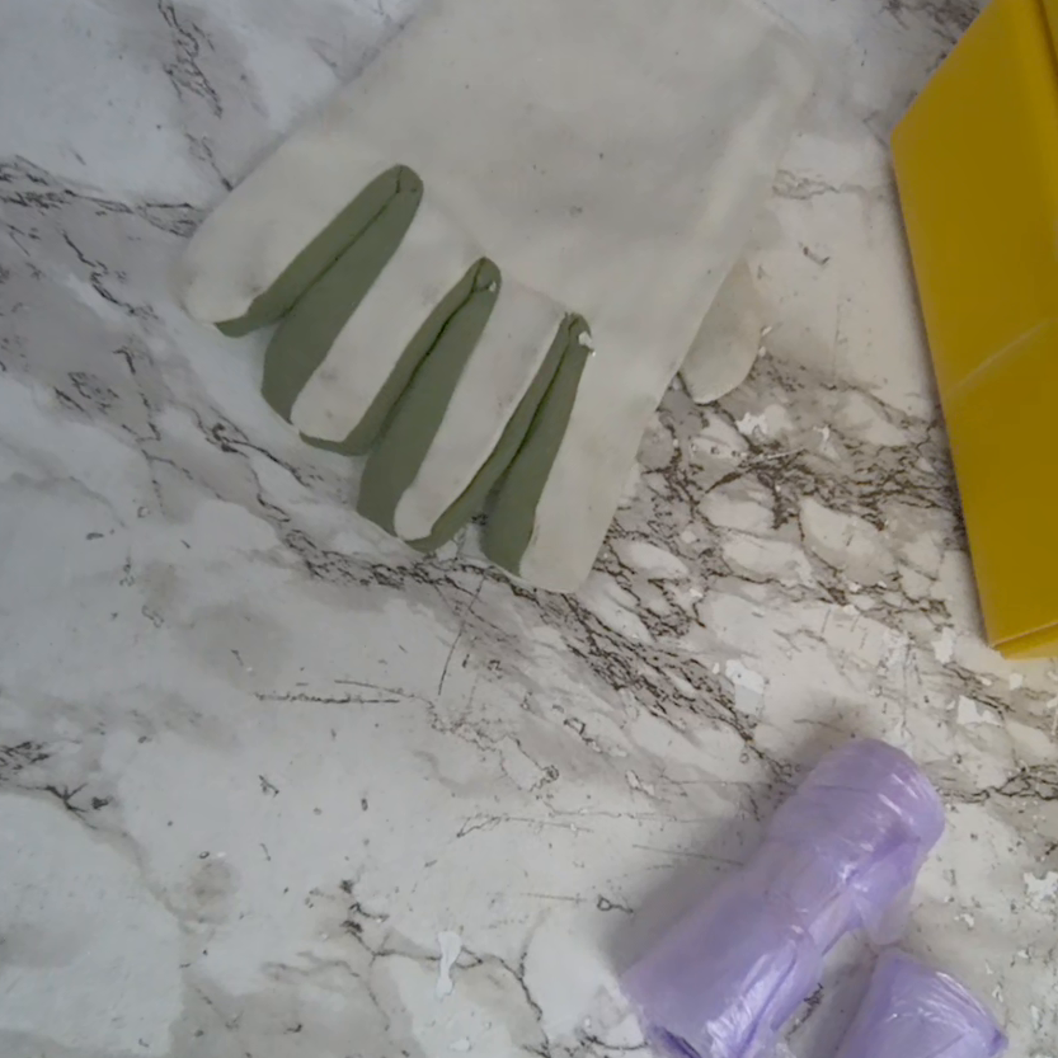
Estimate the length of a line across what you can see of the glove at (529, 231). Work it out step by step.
Real size ≈ 15.2 cm
Endpoints: (352, 82), (720, 392)
Size in the image = √((720 - 352)² + (392 - 82)²) = 481 px
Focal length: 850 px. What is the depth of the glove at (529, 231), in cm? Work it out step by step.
Distance from the camera = focal length × real size / size in the image = 850 × 15.2 / 481 = 26.9 cm
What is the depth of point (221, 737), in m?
0.227
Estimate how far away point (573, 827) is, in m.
0.248
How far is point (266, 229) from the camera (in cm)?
25.3
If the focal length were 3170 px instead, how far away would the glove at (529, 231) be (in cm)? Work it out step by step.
Distance from the camera = focal length × real size / size in the image = 3170 × 15.2 / 481 = 100.2 cm
